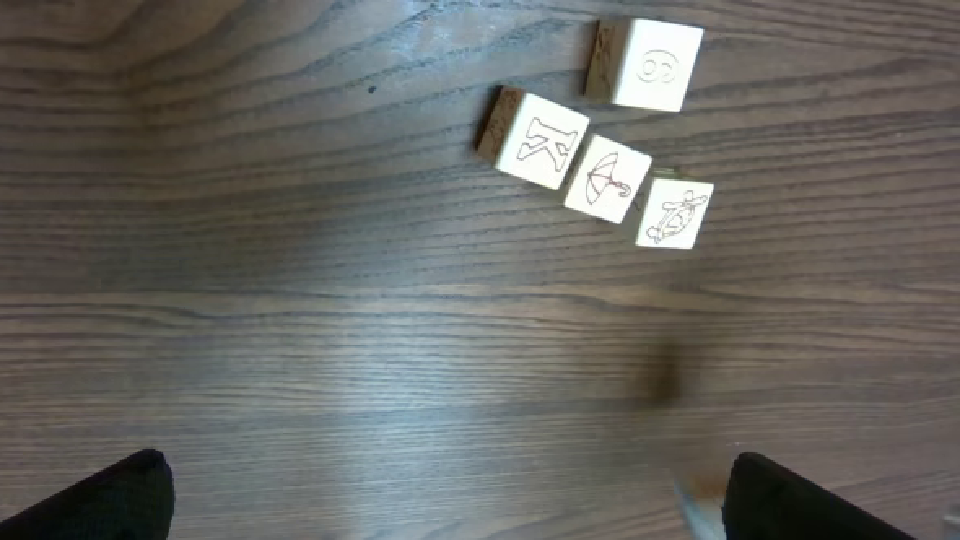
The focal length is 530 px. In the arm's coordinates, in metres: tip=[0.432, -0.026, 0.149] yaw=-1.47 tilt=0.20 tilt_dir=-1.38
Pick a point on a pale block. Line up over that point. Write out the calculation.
Pale block: at (534, 129)
Spot straight below the gripper: (370, 223)
Error right in the image ≈ 0.062 m
Error up in the image ≈ 0.043 m
Image right, in the arm's axes = (cos(yaw), sin(yaw)) = (cos(-1.47), sin(-1.47)) = (0.101, -0.995)
Image up, in the arm's axes = (-sin(yaw), cos(yaw)) = (0.995, 0.101)
Move = error right × image right + error up × image up = 0.062 × (0.101, -0.995) + 0.043 × (0.995, 0.101) = (0.049, -0.057) m
New position = tip + move = (0.432, -0.026) + (0.049, -0.057) = (0.481, -0.083) m
Distance to move = √(0.049² + (-0.057)²) = 0.075 m
Lined up before moving (within 0.02 m)? 0.075 ≥ 0.02, so no
